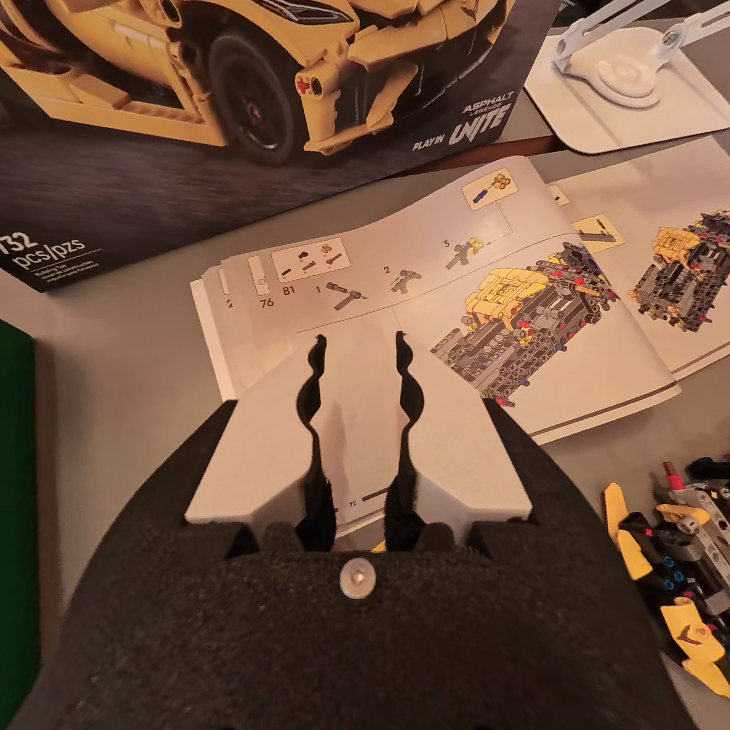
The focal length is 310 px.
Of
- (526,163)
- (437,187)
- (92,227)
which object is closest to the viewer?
(92,227)

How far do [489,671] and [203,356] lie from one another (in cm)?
20.6

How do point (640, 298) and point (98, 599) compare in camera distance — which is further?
point (640, 298)

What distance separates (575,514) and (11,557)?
234 mm

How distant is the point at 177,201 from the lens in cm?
19.1

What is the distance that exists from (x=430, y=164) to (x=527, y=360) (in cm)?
19.6

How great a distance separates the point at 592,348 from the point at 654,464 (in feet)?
0.316

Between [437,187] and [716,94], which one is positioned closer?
[437,187]

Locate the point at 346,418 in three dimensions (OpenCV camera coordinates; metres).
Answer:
(-0.012, 0.034, 0.196)

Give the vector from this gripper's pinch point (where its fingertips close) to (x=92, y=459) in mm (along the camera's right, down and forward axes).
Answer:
(-157, 69, 24)

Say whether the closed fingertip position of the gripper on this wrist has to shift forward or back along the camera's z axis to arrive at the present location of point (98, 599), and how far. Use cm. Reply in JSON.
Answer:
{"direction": "back", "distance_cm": 10.3}

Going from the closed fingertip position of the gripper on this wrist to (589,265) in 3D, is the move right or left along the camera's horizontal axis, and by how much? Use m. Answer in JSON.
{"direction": "right", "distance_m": 0.150}

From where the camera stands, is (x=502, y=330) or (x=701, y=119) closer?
(x=502, y=330)

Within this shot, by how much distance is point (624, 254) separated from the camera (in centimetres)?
25.7

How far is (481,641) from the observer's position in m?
0.043

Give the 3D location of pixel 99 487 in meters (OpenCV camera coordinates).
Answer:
(-0.149, 0.069, 0.172)

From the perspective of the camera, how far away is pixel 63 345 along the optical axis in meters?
0.194

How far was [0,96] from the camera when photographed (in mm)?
122

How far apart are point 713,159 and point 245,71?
17.31 inches

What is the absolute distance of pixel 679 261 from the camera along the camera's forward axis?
262 millimetres

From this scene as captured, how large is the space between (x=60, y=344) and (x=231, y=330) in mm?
104

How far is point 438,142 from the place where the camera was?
0.826 ft

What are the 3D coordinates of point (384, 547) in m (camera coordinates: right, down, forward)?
(0.011, 0.105, 0.175)

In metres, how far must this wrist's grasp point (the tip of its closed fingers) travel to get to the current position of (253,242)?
0.138

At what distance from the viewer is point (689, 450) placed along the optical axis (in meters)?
0.213

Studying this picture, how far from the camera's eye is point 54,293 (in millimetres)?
203

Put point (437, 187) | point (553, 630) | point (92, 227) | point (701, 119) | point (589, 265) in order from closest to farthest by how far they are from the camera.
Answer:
point (553, 630) → point (92, 227) → point (589, 265) → point (437, 187) → point (701, 119)
